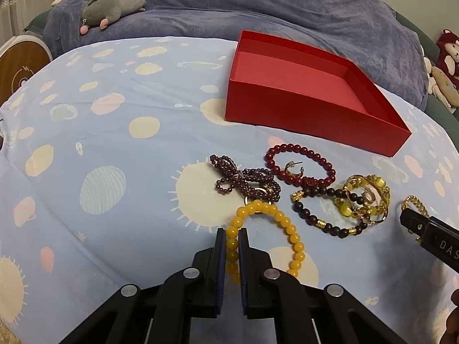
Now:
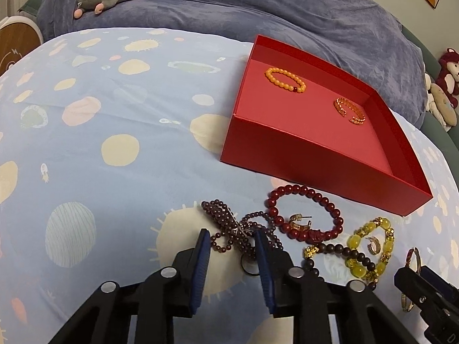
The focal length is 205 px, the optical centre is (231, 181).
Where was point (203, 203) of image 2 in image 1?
[212, 156]
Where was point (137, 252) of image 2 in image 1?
[159, 195]
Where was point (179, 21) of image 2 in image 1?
[181, 29]
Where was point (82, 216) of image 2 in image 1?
[114, 174]
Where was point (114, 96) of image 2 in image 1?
[134, 91]
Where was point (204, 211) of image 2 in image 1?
[213, 164]
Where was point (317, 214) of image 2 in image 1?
[311, 166]
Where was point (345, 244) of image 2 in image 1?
[339, 192]
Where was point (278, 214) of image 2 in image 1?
[275, 164]
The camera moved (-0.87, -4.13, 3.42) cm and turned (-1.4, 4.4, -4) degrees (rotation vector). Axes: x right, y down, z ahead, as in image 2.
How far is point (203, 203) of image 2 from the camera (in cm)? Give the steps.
In image 1: (212, 156)
Lens distortion: small
Corrected for the turn = (212, 156) rotated by (1.4, -4.4, 4) degrees = (198, 149)
Shift in y = 149 − 203 = -54 px
Pixels from centre = 149 − 181 = -32 px
Depth = (focal length × move down − pixels from centre × move ahead) ÷ shift = (205 × (-4.13) − (-32) × 3.42) ÷ (-54) = (-846.65 − (-109.44)) ÷ (-54) = -737.21 ÷ (-54) = 13.7 cm
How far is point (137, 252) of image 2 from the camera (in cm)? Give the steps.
In image 1: (159, 195)
Lens distortion: too large to triangulate
Depth ≈ 11.2 cm
